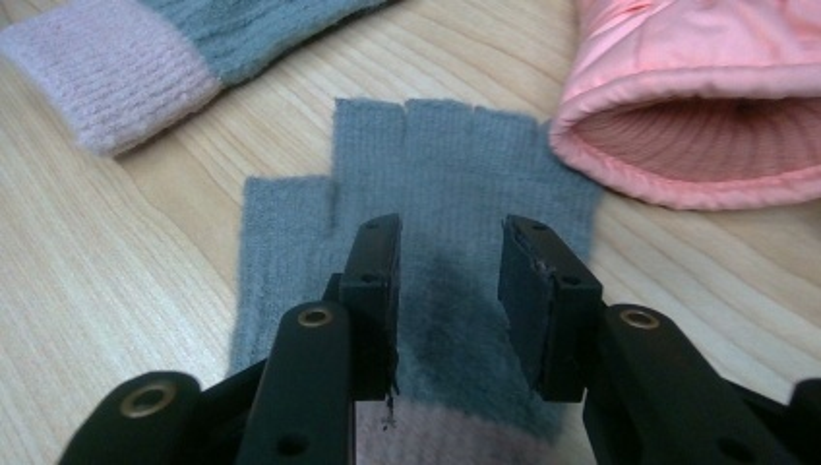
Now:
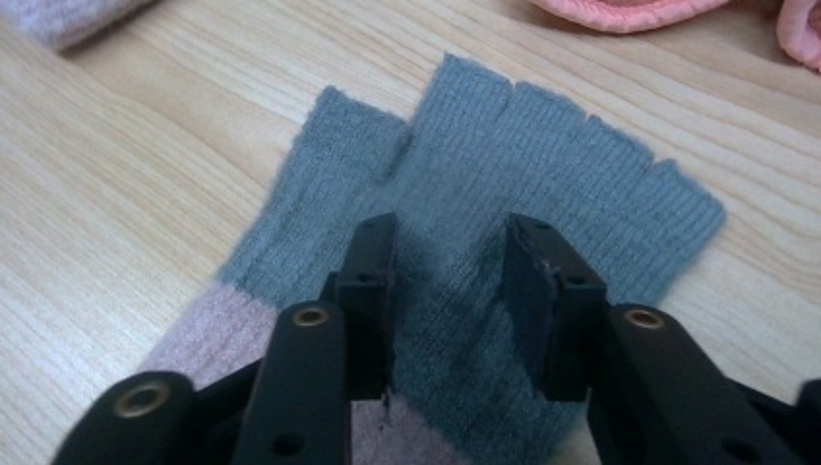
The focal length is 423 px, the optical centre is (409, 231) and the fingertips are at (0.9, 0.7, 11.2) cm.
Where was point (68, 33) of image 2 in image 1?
[118, 146]
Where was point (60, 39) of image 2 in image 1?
[111, 151]
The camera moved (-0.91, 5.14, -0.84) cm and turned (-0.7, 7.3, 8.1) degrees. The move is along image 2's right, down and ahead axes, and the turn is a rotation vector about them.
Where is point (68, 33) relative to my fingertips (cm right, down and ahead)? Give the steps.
Same point in image 1: (118, 146)
Lens distortion: small
Corrected for the turn = (118, 146) rotated by (0.7, -7.3, -8.1) degrees = (19, 182)
Disparity in y = 182 - 33 = 149 px
Pixels from centre = 182 - 231 = -49 px
Depth = (focal length · move down - pixels from centre · move ahead) / disparity = (423 · 5.14 - (-49) · (-0.84)) / 149 = (2174.22 - 41.16) / 149 = 2133.06 / 149 = 14.3 cm
Right of the camera ≈ -11.7 cm
Down from the camera ≈ -6.8 cm
Offset = (right, down, depth) - fingertips = (-11.7, -6.8, 14.3) - (0.9, 0.7, 11.2) = (-12.6, -7.5, 3.1) cm
Between the fingers? no
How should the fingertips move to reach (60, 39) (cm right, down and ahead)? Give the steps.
Same point in image 1: (111, 151)
Lens distortion: small
Corrected for the turn = (111, 151) rotated by (0.7, -7.3, -8.1) degrees = (11, 188)
Disparity in y = 188 - 39 = 149 px
Pixels from centre = 188 - 231 = -43 px
Depth = (focal length · move down - pixels from centre · move ahead) / disparity = (423 · 5.14 - (-43) · (-0.84)) / 149 = (2174.22 - 36.12) / 149 = 2138.1 / 149 = 14.3 cm
Right of the camera = (x - centre x) · depth / focal length = (60 - 409) · 14.3 / 423 = -11.8 cm
Down from the camera = (y - centre y) · depth / focal length = (39 - 231) · 14.3 / 423 = -6.5 cm
Offset = (right, down, depth) - fingertips = (-11.8, -6.5, 14.3) - (0.9, 0.7, 11.2) = (-12.7, -7.2, 3.1) cm
Between the fingers? no
